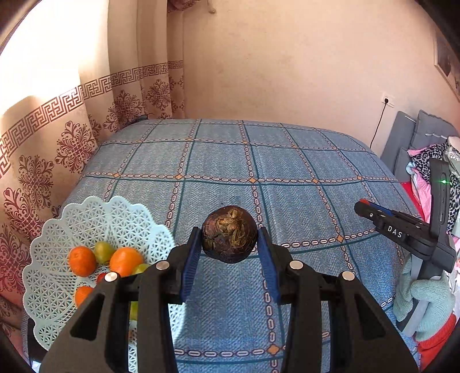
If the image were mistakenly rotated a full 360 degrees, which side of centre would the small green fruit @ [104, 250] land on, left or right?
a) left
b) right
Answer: a) left
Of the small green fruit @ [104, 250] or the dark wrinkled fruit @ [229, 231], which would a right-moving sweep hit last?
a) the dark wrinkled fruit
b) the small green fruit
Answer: a) the dark wrinkled fruit
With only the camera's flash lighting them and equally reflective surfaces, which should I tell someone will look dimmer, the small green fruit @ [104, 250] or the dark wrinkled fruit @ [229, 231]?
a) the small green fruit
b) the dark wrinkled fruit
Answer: a) the small green fruit
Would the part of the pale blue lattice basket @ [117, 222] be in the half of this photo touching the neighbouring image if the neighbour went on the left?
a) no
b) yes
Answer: b) yes
